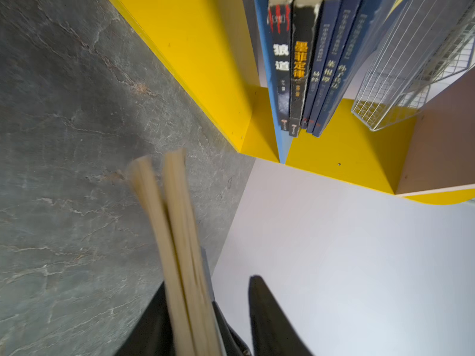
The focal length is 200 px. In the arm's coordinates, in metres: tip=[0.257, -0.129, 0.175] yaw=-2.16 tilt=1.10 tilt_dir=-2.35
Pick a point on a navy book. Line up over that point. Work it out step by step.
Navy book: pixel (348, 17)
Spot straight below the gripper: (16, 185)
Offset right in the image ~ 0.118 m
Offset up in the image ~ 0.097 m
Image right, in the arm's axes = (cos(yaw), sin(yaw)) = (cos(-2.16), sin(-2.16)) = (-0.556, -0.831)
Image up, in the arm's axes = (-sin(yaw), cos(yaw)) = (0.831, -0.556)
Move = offset right * image right + offset up * image up = 0.118 * (-0.556, -0.831) + 0.097 * (0.831, -0.556) = (0.015, -0.152) m
Goal = tip + move = (0.257, -0.129) + (0.015, -0.152) = (0.272, -0.281) m
Length of the move = sqrt(0.015**2 + (-0.152)**2) = 0.153 m
Lined up already (within 0.02 m)? 0.153 >= 0.02, so no
